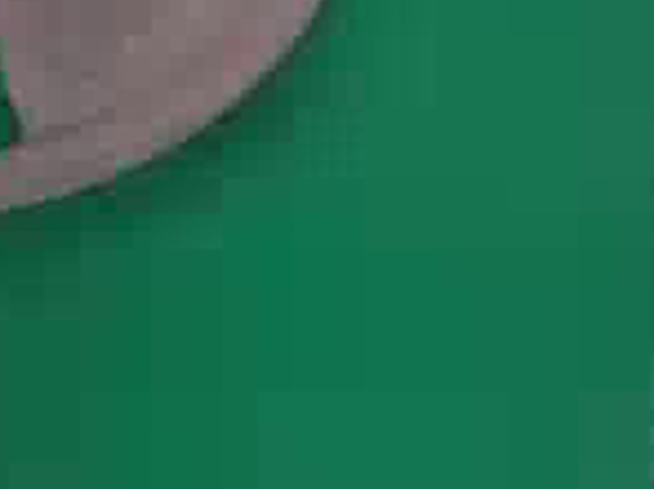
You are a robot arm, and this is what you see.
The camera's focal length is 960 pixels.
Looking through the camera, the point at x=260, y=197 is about 380 millimeters away.
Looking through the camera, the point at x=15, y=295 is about 340 millimeters away.
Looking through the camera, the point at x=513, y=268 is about 441 millimeters away.
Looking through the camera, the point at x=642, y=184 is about 484 millimeters away.
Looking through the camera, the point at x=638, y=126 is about 481 millimeters away.
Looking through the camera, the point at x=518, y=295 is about 443 millimeters away.
